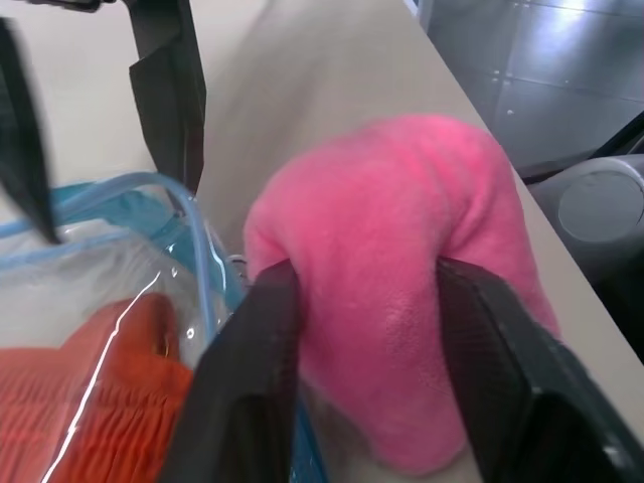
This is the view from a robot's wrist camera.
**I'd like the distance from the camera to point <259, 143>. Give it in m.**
~0.22 meters

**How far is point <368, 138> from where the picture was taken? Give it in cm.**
~10 centimeters

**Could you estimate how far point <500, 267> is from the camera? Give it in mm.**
~105 millimeters

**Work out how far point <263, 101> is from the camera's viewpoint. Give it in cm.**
~24 centimeters

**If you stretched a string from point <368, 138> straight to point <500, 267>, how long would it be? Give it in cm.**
~5 centimeters

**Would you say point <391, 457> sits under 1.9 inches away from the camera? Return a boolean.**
false

